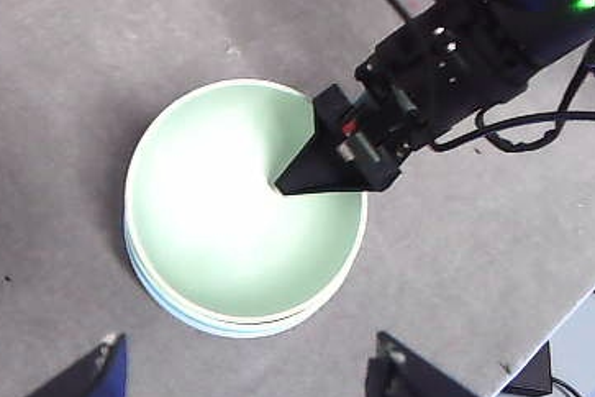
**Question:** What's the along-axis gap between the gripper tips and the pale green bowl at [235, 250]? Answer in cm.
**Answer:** 28.1

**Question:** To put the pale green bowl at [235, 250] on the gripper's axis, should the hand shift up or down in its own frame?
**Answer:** down

